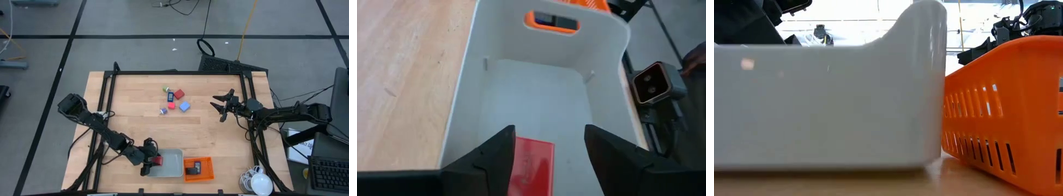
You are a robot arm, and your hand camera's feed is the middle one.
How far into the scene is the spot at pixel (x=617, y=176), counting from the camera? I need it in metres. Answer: Approximately 0.072 meters
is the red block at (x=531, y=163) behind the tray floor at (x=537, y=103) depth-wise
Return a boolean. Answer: False
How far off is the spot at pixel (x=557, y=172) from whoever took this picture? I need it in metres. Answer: Approximately 0.173 meters
